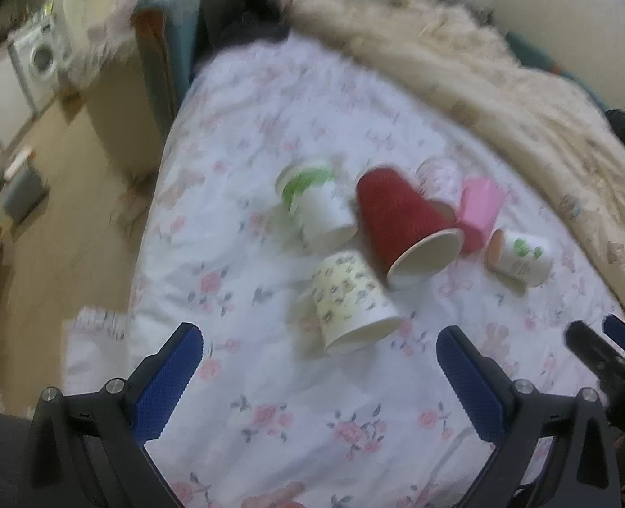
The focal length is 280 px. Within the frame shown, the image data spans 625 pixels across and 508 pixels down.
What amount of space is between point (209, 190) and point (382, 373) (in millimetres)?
265

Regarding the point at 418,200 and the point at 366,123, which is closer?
the point at 418,200

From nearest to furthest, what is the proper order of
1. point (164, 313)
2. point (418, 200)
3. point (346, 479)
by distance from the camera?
point (346, 479), point (164, 313), point (418, 200)

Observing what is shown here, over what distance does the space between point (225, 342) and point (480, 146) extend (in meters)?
0.535

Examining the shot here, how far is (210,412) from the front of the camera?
0.619 feet

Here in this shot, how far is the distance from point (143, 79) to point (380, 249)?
512 mm

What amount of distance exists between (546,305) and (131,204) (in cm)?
117.7

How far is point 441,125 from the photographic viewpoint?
46.3cm

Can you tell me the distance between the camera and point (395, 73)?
51.8cm

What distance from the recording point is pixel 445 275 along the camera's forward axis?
29.8 centimetres

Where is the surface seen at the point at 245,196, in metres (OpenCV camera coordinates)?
(-0.077, -0.066, 0.307)

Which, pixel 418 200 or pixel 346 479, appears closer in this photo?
pixel 346 479

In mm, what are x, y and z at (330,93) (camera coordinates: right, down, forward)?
(32, -301, 460)

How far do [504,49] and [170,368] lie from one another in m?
1.508

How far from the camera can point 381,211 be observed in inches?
10.58

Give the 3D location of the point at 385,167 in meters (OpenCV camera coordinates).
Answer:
(0.083, -0.099, 0.297)

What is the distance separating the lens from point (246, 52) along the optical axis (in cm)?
50.3

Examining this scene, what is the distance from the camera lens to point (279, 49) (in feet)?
1.824

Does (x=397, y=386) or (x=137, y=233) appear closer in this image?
(x=397, y=386)

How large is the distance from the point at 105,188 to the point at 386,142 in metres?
1.085

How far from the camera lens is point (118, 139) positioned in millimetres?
654

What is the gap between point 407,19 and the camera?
0.820 m

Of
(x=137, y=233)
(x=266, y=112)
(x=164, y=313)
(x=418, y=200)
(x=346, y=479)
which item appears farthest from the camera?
(x=137, y=233)
